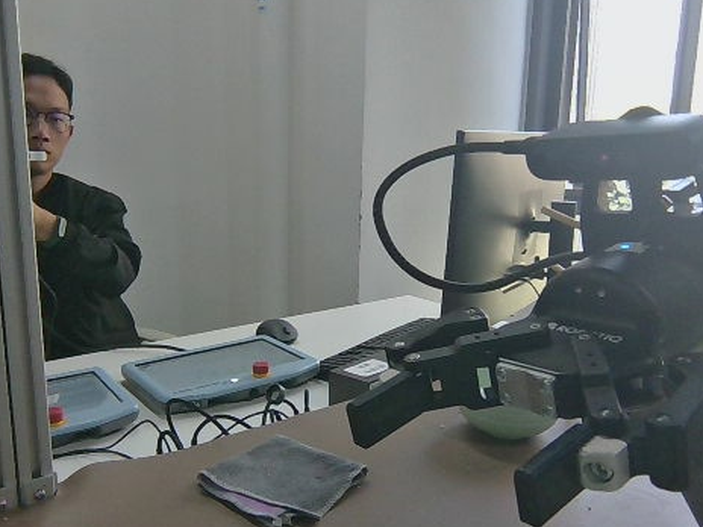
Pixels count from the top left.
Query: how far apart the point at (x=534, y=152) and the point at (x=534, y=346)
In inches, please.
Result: 3.9
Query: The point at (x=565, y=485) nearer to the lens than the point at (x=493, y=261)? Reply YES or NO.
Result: YES.
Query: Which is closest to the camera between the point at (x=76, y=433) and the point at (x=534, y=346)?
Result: point at (x=534, y=346)
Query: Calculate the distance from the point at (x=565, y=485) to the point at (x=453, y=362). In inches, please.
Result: 3.1
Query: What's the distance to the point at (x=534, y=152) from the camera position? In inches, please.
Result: 14.0
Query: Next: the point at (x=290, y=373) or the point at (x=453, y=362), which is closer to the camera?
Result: point at (x=453, y=362)
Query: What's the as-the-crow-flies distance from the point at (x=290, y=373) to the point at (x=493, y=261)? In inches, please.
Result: 15.6
